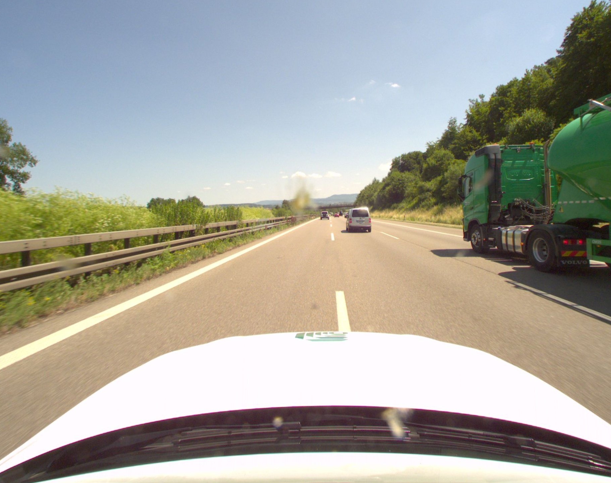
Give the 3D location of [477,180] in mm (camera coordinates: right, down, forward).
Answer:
(6252, -2203, 11354)

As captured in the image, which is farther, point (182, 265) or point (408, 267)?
point (182, 265)

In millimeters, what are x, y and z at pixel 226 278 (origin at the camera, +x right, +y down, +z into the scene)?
(-1818, 822, 7786)

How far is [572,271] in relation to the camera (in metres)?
6.93

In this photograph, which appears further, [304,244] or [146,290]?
[304,244]

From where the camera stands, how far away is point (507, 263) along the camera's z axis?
9057 millimetres

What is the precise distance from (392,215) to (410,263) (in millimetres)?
63077

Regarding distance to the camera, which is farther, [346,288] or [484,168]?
[484,168]

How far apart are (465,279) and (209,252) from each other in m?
8.28

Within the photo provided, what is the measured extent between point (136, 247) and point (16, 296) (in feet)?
10.1

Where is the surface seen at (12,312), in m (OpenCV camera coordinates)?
(-4.10, 0.96, 4.83)

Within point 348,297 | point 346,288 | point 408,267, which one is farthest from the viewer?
point 408,267

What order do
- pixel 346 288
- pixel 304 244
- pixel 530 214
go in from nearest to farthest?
pixel 346 288
pixel 530 214
pixel 304 244

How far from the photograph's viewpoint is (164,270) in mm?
8556

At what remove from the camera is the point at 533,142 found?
31.0 ft

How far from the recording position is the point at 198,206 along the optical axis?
12362 mm

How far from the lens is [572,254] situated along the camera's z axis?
7102 millimetres

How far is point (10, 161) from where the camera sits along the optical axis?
178ft

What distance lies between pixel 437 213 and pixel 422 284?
141 feet

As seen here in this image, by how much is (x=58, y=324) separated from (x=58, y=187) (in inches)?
139

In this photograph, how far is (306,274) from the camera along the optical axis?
8022mm

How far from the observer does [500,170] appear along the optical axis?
9606mm

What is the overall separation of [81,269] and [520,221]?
446 inches
